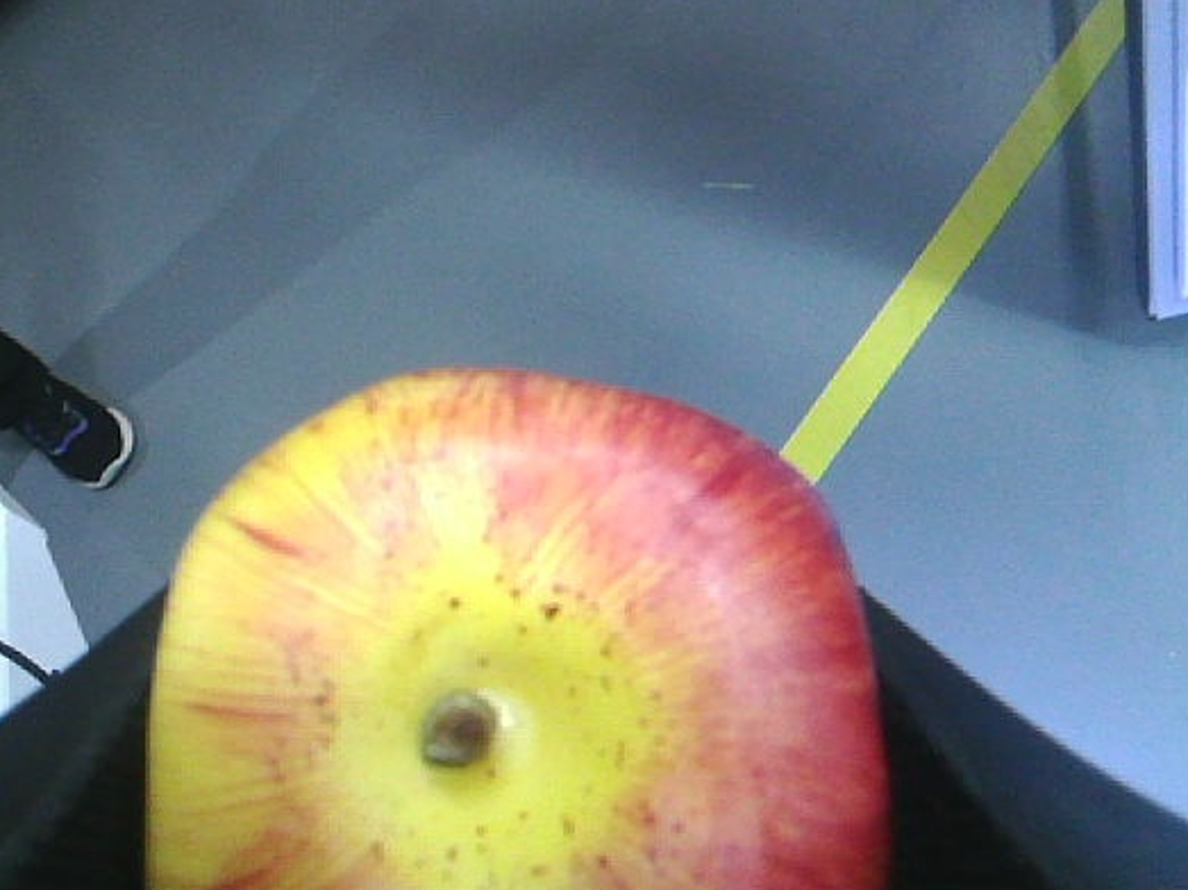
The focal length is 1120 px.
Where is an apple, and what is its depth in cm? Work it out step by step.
Pixel: (514, 682)
Opposite edges: (157, 665), (871, 665)
Apparent span = 871 − 157 = 714 px
Real span ≈ 5.7 cm
Distance from the camera = focal length × real span ÷ apparent span = 1120 × 5.7 ÷ 714 = 8.9 cm
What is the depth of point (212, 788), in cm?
8.5
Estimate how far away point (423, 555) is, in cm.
8.9
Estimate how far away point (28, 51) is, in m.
2.744
